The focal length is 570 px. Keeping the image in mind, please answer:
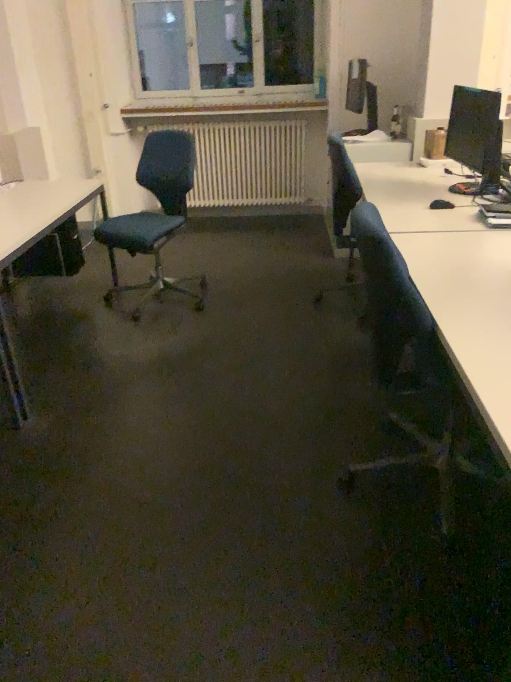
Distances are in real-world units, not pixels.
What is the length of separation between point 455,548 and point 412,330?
72 cm

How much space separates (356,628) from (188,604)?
0.47 m

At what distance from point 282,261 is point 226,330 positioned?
3.95ft

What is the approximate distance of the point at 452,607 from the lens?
1578 millimetres

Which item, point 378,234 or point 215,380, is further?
point 215,380

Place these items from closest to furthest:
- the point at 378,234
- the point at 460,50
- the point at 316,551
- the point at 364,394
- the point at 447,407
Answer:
the point at 378,234
the point at 316,551
the point at 447,407
the point at 364,394
the point at 460,50

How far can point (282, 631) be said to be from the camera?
1540mm

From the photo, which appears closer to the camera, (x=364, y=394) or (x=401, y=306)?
(x=401, y=306)

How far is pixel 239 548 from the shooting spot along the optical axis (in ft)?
5.89

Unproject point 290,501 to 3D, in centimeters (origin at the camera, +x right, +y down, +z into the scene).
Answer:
(12, 58, 198)

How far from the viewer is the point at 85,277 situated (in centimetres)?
408

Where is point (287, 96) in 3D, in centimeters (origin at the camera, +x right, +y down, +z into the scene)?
(29, -206, 490)

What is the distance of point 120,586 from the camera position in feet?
5.53

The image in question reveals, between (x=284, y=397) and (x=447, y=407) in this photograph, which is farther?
(x=284, y=397)

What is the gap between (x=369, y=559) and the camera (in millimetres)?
1735

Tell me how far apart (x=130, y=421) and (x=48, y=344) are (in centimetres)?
96

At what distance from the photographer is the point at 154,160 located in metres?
3.47

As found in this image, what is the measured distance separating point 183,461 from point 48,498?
51 centimetres

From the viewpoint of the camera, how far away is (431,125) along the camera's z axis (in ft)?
12.0

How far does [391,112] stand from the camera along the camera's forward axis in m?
4.75

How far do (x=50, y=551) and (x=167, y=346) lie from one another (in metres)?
1.40

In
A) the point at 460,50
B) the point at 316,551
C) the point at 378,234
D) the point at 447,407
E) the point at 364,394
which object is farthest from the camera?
the point at 460,50

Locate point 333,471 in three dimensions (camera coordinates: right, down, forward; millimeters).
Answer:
(291, 512, 2104)
